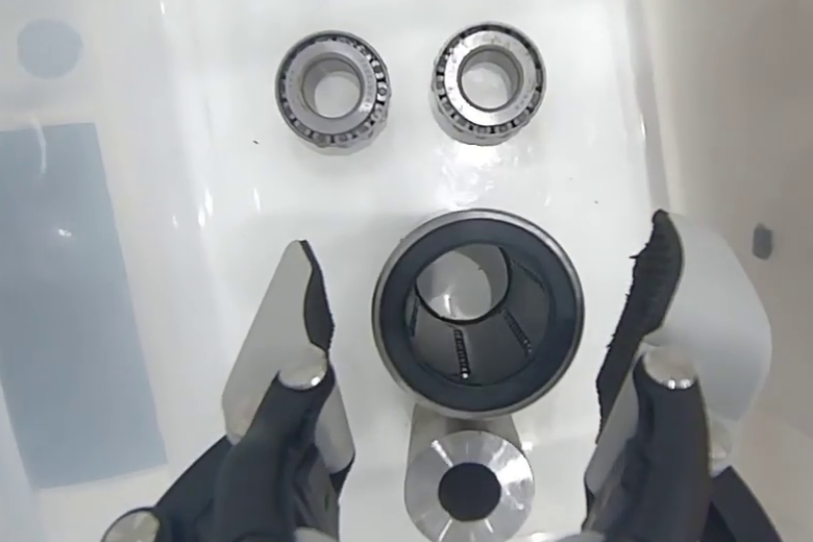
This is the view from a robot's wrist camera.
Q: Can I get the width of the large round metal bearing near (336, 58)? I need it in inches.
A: 1.5 in
